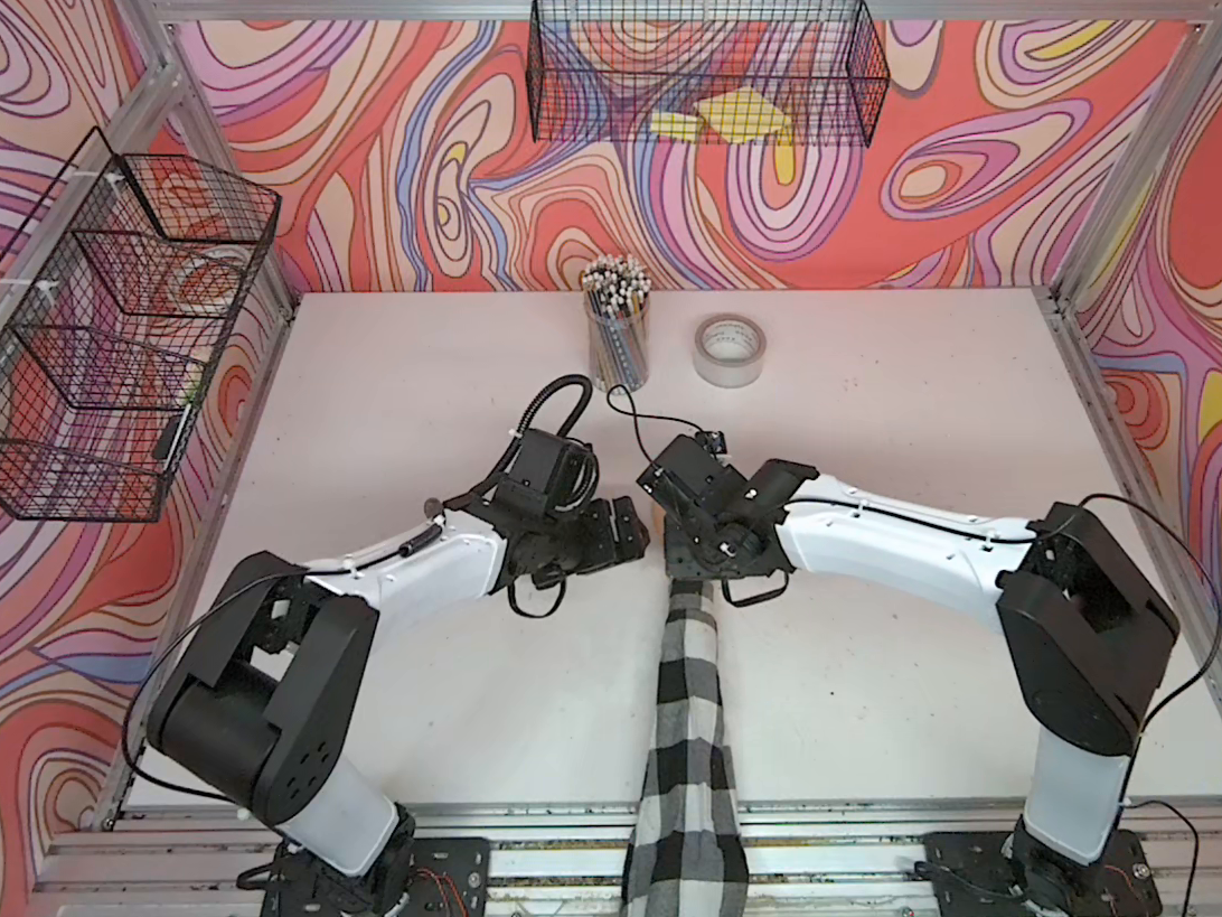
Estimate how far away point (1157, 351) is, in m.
1.069
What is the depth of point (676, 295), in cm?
126.4
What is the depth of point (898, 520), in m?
0.566
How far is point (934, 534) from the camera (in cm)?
54.4
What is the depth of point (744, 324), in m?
1.139
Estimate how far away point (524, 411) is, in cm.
75.0
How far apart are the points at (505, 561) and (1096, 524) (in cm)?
42.1
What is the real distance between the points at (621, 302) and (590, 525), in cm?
28.0
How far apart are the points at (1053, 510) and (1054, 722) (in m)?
0.131
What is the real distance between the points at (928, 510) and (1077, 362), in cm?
76.7
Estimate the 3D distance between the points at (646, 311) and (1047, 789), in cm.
64.0
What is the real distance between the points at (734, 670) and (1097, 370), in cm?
73.3
